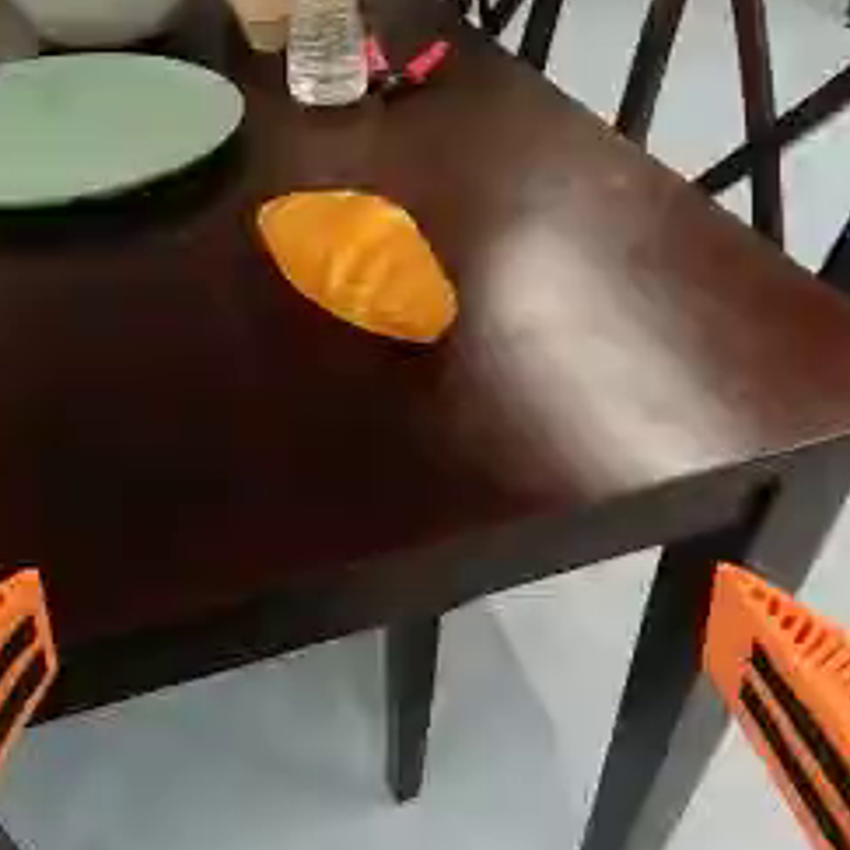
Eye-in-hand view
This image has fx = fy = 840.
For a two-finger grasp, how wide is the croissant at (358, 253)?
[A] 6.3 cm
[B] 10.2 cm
[A] 6.3 cm
